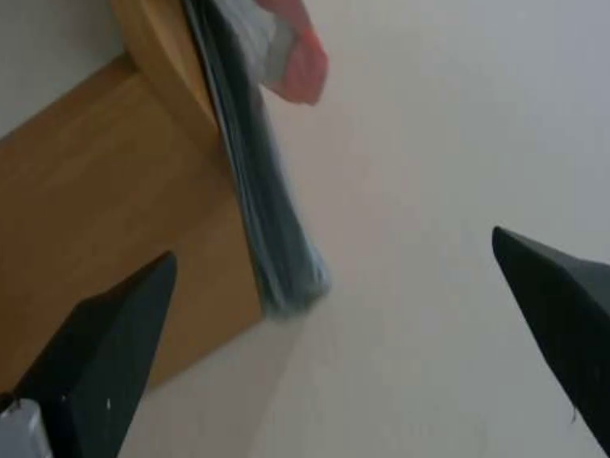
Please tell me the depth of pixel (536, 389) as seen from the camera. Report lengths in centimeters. Around 37.2 cm.
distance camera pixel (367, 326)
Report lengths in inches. The camera is 16.6 in from pixel (367, 326).
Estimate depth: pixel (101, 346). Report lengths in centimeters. 8.2 cm or so.
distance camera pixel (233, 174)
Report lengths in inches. About 7.6 in from the camera.
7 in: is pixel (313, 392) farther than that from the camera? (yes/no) yes
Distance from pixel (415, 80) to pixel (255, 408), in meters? It comes to 0.344 m.
